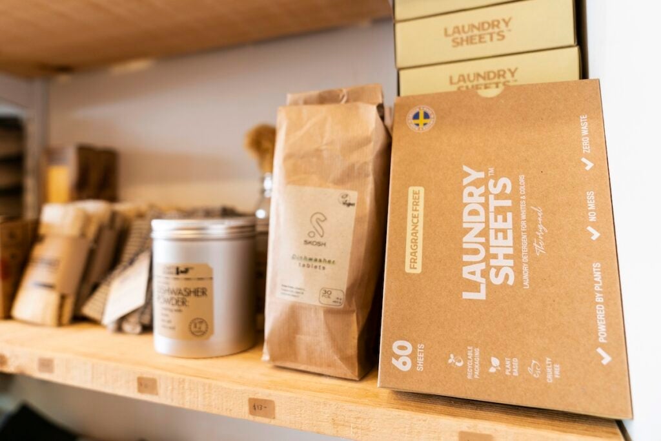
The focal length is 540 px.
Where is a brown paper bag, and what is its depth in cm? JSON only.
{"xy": [326, 232], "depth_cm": 42.8}
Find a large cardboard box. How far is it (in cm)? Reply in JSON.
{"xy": [505, 252], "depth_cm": 39.1}
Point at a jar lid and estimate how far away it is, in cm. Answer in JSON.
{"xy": [203, 228], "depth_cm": 47.0}
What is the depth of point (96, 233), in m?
0.612
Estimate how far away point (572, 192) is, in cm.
38.6
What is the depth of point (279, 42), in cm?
70.4
